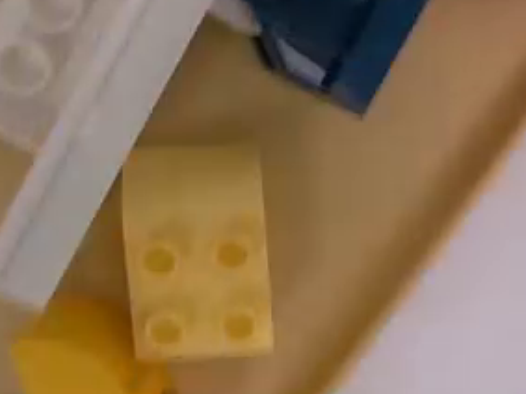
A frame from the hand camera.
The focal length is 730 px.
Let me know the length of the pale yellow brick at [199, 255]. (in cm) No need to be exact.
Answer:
It measures roughly 5 cm.
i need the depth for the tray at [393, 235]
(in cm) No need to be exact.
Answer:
Maybe 19 cm.
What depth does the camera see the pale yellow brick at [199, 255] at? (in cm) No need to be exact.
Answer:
That's 16 cm.
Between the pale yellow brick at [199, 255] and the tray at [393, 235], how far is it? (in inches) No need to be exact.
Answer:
I get 2 in.
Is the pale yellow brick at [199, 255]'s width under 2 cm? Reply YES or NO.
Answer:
NO.
